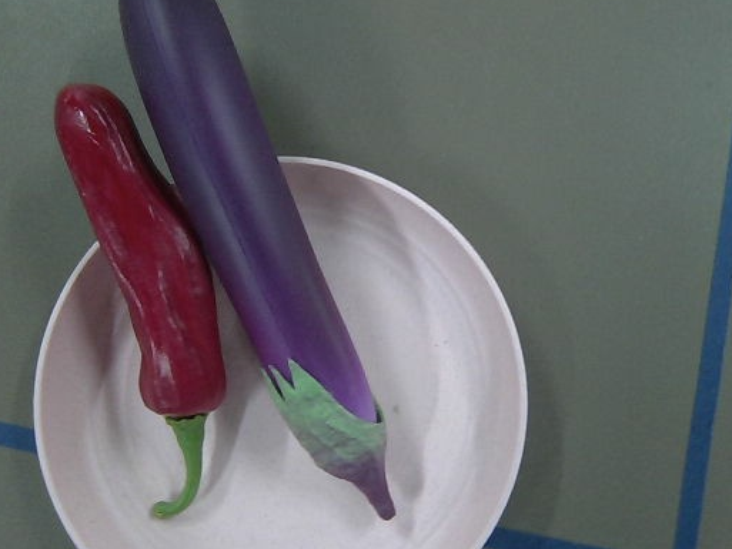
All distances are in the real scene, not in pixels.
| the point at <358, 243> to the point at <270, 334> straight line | 6.9 centimeters |
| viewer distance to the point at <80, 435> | 28.4 centimeters |
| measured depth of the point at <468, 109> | 31.4 centimeters |
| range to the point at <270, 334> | 25.4 centimeters |
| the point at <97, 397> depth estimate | 29.3 centimeters |
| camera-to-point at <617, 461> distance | 28.8 centimeters |
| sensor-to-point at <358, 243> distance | 30.1 centimeters |
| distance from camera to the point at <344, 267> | 30.1 centimeters |
